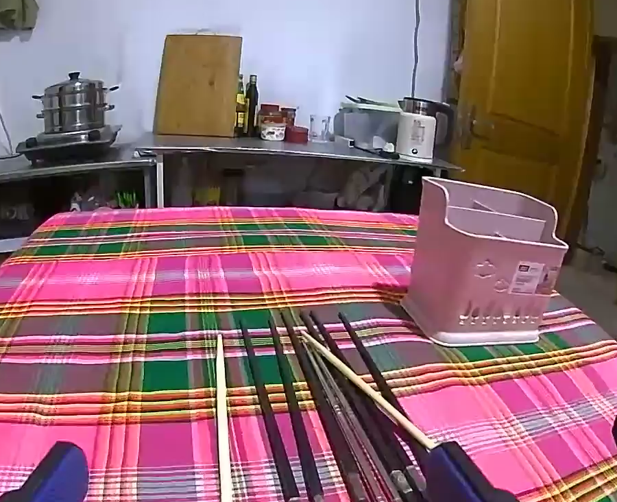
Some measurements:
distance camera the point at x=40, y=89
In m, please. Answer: ~1.431 m
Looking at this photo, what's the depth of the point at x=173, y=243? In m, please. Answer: ~0.546 m
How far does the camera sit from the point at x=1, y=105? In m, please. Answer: ~1.381 m
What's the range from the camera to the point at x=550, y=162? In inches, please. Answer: ~71.4 in
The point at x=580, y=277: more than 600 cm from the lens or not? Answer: No
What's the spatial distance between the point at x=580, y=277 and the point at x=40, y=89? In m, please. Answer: ~3.687 m
